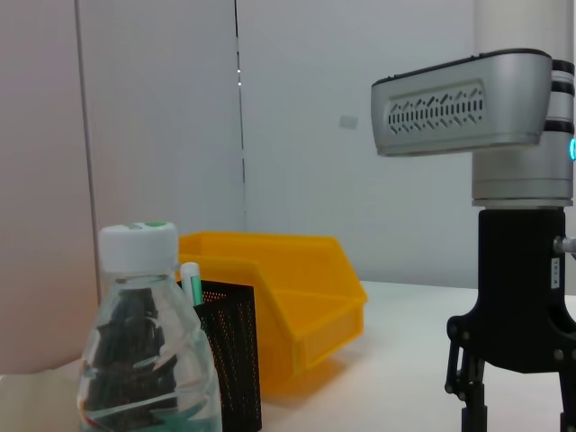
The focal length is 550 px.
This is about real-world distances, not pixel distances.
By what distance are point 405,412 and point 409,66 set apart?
581 millimetres

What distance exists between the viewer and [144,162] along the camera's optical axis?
70.3 centimetres

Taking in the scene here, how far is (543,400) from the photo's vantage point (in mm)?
441

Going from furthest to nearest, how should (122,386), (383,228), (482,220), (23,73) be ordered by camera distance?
(383,228) → (23,73) → (482,220) → (122,386)

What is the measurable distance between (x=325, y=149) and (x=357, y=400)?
0.533 m

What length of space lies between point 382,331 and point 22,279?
1.254ft

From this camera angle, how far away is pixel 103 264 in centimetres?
22.7

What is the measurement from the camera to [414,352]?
0.561 metres

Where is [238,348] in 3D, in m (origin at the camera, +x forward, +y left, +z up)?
(0.391, 0.031, -0.093)

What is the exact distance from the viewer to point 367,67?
87.5 centimetres

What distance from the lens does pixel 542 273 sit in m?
0.270

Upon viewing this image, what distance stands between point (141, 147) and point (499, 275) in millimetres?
521

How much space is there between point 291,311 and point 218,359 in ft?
0.686

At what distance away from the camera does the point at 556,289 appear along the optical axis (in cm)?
27.1

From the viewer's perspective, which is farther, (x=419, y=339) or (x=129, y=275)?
(x=419, y=339)

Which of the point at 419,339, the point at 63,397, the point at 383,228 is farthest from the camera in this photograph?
the point at 383,228

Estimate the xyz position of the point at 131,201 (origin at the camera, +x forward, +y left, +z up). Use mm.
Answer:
(681, 186, 21)

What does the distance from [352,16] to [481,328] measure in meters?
0.693

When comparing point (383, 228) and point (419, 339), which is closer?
point (419, 339)

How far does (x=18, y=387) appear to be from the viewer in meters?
0.396

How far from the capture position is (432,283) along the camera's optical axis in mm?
876

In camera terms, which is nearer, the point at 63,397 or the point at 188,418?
the point at 188,418

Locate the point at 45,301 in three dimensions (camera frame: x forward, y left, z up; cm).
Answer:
(55.9, 23.9, -8.5)
